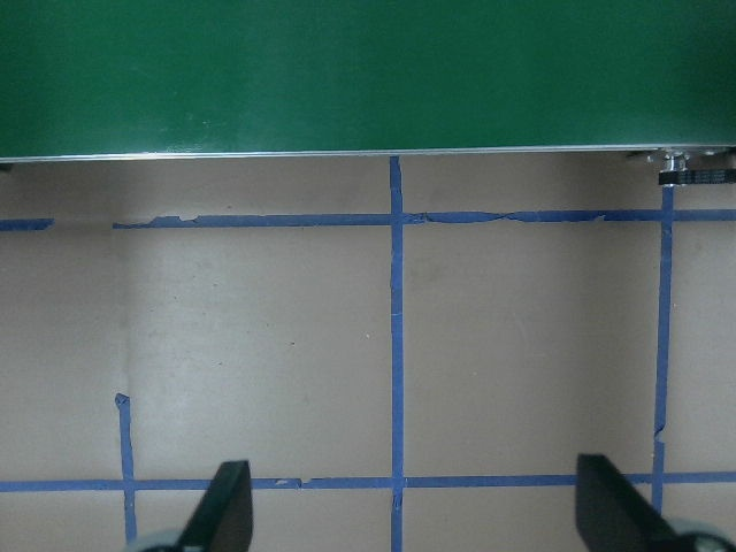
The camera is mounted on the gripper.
How far into the scene is the point at (651, 94), counting from the camera?

405 mm

What depth would a depth sensor at the camera report for the point at (607, 167)?

466 mm

Does the camera see the point at (4, 420) at a greater distance than the point at (504, 73)? (yes/no)

yes

Say the depth of the point at (121, 506).

489 mm

